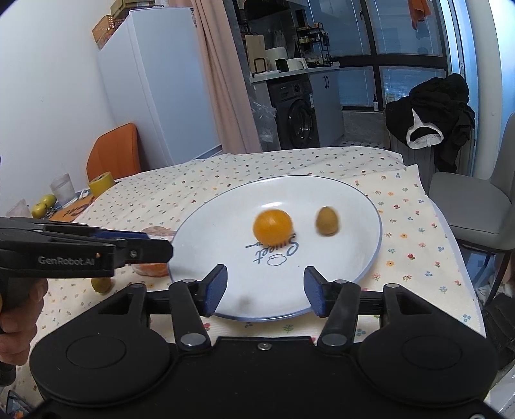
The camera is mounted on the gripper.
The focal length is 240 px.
Is the width of the olive-green fruit at (327, 221) shorter than 5 centimetres? Reply YES or NO.

YES

quick one: does the plate at (200, 245) move right or left to get to the olive-green fruit at (327, 221)?

right

Would a person carrying the orange fruit at (273, 227) over to the pomelo segment have to move it toward the right or the left side of the photo?

left

